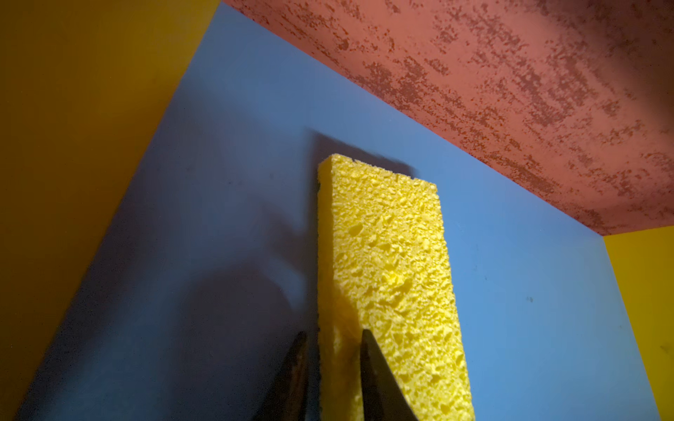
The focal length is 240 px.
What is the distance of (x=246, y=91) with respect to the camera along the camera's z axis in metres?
0.122

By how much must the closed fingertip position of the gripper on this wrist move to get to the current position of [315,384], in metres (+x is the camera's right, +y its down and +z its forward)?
(-0.008, 0.018, 0.003)

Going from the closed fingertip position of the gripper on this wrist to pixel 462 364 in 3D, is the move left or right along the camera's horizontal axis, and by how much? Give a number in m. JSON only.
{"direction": "right", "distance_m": 0.060}

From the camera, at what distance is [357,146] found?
149mm

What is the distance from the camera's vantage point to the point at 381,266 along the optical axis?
108mm

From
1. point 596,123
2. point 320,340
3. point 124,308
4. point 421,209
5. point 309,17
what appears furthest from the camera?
point 596,123

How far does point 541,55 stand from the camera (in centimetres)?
19.7

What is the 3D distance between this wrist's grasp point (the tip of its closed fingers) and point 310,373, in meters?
0.018

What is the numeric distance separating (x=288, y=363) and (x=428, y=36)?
0.244 meters

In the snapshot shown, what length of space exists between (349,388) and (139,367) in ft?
0.230

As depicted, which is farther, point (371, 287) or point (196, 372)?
point (371, 287)

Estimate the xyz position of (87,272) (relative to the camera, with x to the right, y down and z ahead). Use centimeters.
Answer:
(-7.9, 1.9, 7.6)

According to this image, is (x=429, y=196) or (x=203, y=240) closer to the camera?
(x=203, y=240)

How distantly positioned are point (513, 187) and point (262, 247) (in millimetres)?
251

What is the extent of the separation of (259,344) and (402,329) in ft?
0.196

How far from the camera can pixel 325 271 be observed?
0.104 metres

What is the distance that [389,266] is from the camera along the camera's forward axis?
0.111m

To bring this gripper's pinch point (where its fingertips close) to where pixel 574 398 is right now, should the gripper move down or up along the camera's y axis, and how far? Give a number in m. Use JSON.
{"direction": "down", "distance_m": 0.089}

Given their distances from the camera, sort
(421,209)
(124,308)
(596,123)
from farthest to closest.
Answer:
(596,123) > (421,209) > (124,308)

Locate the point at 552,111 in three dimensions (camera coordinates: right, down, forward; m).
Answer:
(0.216, -0.091, 0.236)

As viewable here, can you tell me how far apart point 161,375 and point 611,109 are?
0.374 metres

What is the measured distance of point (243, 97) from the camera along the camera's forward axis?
121mm

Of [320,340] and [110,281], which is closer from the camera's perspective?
[110,281]

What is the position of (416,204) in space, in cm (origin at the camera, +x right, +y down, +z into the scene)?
(4.5, -0.2, 13.2)

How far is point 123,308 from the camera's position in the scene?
0.078 meters

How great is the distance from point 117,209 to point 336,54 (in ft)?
0.733

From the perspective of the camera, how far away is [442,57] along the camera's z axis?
0.707 feet
